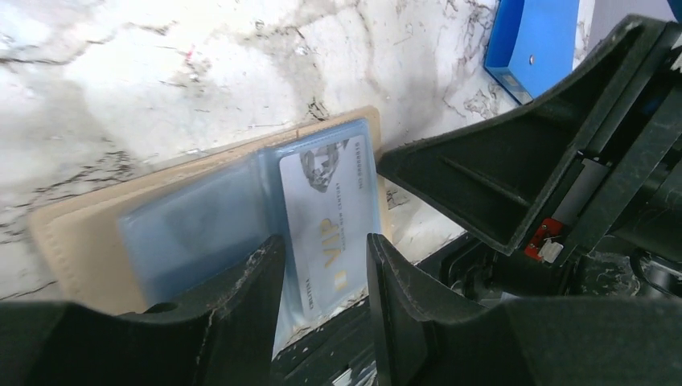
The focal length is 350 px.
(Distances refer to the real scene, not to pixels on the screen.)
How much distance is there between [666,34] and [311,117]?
13.6cm

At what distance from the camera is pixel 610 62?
12.7 cm

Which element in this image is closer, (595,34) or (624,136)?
(624,136)

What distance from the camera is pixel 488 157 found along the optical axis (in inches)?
6.29

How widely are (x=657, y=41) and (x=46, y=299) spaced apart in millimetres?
220

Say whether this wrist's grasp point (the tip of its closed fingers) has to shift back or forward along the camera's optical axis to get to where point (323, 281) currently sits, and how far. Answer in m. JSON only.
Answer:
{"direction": "forward", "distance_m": 0.032}

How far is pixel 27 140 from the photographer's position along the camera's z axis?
101 mm

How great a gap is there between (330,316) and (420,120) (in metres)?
0.14

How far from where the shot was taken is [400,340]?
0.07 meters

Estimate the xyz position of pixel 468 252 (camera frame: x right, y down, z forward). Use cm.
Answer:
(11.2, 5.0, 31.4)

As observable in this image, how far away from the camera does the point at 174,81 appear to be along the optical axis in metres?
0.12

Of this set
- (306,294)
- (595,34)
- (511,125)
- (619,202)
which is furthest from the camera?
(595,34)

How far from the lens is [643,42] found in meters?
0.12

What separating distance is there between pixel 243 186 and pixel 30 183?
6.5cm

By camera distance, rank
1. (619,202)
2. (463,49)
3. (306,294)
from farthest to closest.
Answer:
(463,49), (306,294), (619,202)

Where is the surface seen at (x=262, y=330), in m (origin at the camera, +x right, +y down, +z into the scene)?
(-0.024, 0.040, 0.104)

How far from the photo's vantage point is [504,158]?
0.16 meters

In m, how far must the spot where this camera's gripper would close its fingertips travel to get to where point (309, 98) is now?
0.07

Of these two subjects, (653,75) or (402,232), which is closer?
(653,75)

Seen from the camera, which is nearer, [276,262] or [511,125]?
[276,262]

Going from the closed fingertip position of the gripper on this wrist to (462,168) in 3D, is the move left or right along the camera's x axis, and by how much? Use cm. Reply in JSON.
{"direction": "right", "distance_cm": 6.4}

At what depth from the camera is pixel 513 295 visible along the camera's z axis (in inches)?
13.34

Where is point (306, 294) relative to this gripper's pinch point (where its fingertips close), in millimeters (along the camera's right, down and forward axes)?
(-11, 30, 24)

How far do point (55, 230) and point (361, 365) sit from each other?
7.94 inches

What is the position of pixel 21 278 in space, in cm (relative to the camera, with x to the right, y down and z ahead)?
(-9.9, 2.5, 10.5)

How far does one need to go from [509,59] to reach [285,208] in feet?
0.72

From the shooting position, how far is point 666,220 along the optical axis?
0.436 feet
